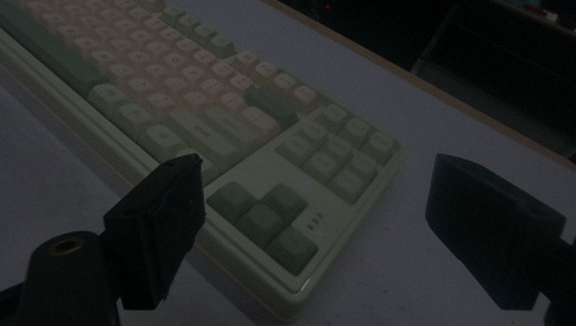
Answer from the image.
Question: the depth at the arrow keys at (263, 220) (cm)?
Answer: 14.6 cm

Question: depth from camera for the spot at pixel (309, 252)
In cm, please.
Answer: 14.5 cm

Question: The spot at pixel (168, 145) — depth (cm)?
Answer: 16.3 cm

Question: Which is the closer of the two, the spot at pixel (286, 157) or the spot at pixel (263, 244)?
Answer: the spot at pixel (263, 244)

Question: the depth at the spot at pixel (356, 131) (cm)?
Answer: 21.0 cm

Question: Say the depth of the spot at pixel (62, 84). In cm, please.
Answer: 18.4 cm

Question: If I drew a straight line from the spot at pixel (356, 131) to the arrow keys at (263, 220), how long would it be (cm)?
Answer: 9.9 cm

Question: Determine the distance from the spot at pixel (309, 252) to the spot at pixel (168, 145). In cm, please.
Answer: 9.1 cm

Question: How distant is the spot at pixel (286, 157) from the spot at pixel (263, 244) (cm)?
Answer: 6.1 cm

